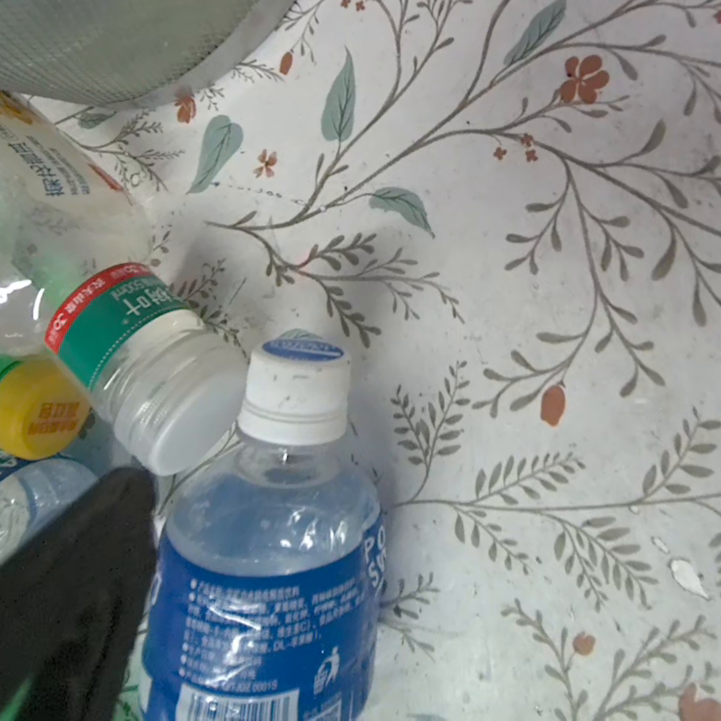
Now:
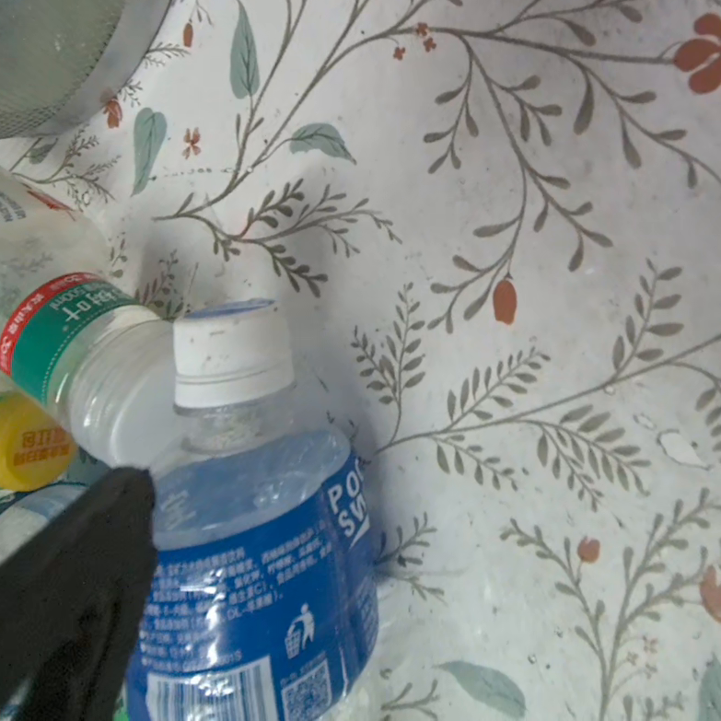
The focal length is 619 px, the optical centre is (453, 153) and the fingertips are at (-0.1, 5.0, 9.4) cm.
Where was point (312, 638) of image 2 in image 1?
[335, 678]
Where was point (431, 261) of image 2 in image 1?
[489, 347]
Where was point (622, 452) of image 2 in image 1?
[634, 566]
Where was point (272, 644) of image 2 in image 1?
[304, 679]
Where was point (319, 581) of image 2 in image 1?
[350, 627]
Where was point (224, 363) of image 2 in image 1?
[299, 406]
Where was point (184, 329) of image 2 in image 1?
[267, 364]
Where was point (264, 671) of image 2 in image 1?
[292, 703]
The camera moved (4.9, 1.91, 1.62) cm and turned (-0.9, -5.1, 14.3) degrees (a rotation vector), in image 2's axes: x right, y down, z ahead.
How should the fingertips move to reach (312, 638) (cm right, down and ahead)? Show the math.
Match in image 1: (335, 678)
Lens distortion: small
Corrected for the turn = (335, 678) rotated by (0.9, 5.1, -14.3) degrees = (521, 666)
Disparity in x = 521 - 312 = 209 px
Pixels from centre = 521 - 453 = 68 px
Depth = (focal length · move right - pixels from centre · move ahead) / disparity = (619 · 4.9 - 68 · 1.62) / 209 = (3033.1 - 110.16) / 209 = 2922.94 / 209 = 14.0 cm
Right of the camera ≈ -3.2 cm
Down from the camera ≈ 10.3 cm
Offset = (right, down, depth) - fingertips = (-3.2, 10.3, 14.0) - (-0.1, 5.0, 9.4) = (-3.1, 5.3, 4.6) cm
Between the fingers? no
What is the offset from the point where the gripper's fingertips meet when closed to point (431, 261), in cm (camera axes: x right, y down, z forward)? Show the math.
Match in image 1: (489, 347)
Lens distortion: small
Corrected for the turn = (489, 347) rotated by (0.9, 5.1, -14.3) degrees = (590, 317)
Disparity in x = 590 - 431 = 159 px
Pixels from centre = 590 - 453 = 137 px
Depth = (focal length · move right - pixels from centre · move ahead) / disparity = (619 · 4.9 - 137 · 1.62) / 159 = (3033.1 - 221.94) / 159 = 2811.16 / 159 = 17.7 cm
Right of the camera ≈ -0.6 cm
Down from the camera ≈ 2.9 cm
Offset = (right, down, depth) - fingertips = (-0.6, 2.9, 17.7) - (-0.1, 5.0, 9.4) = (-0.5, -2.1, 8.3) cm
Between the fingers? no
